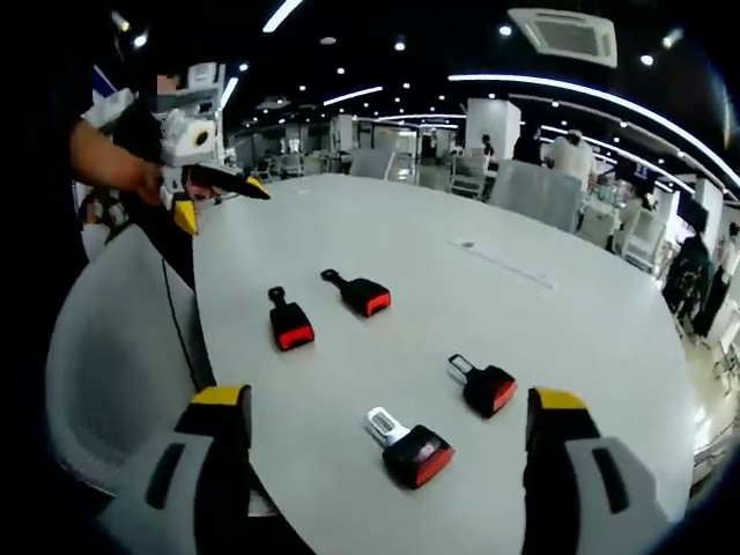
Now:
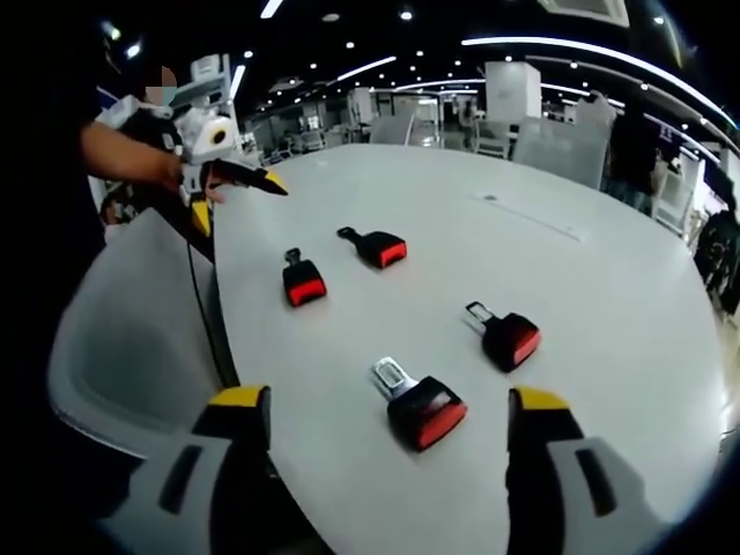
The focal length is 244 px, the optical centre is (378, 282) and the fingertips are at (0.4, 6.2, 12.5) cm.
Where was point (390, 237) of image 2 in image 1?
[374, 285]
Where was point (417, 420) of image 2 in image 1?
[413, 463]
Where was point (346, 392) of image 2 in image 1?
[341, 439]
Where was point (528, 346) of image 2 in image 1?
[506, 395]
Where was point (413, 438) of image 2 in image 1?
[408, 479]
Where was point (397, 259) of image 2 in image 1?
[381, 308]
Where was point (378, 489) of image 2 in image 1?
[379, 525]
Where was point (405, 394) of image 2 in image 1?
[398, 441]
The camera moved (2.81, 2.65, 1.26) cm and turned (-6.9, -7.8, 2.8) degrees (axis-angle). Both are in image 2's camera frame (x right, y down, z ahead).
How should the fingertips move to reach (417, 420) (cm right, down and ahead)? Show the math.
Match in image 1: (413, 463)
Lens distortion: too large to triangulate
Depth ≈ 15.1 cm
Right of the camera ≈ 2.8 cm
Down from the camera ≈ 9.7 cm
From the fingertips = (right, down, depth) - fingertips = (2.8, 9.7, 15.1) - (0.4, 6.2, 12.5) = (2.4, 3.5, 2.6) cm
Between the fingers? no
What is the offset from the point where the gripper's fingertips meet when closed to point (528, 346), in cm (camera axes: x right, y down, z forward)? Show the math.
Match in image 1: (506, 395)
Lens distortion: too large to triangulate
Depth ≈ 18.8 cm
Right of the camera ≈ 13.8 cm
Down from the camera ≈ 5.8 cm
From the fingertips = (right, down, depth) - fingertips = (13.8, 5.8, 18.8) - (0.4, 6.2, 12.5) = (13.4, -0.4, 6.3) cm
Between the fingers? no
